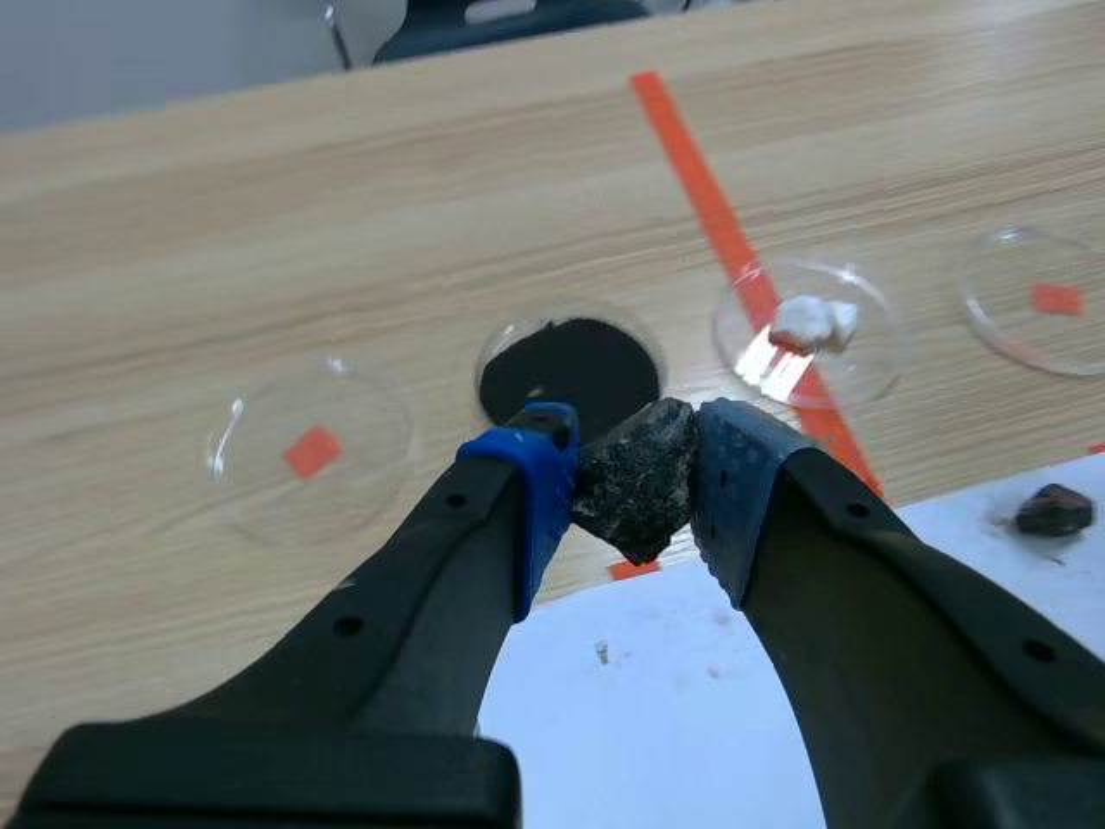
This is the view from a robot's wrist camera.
To slide the empty petri dish seen at 311,448 toward the centre of the photo, which side of it should you push on, left or right?
left

Suppose the arm on whichever side of the frame is closer handles the empty petri dish seen at 311,448. Is that the right-side arm?
no

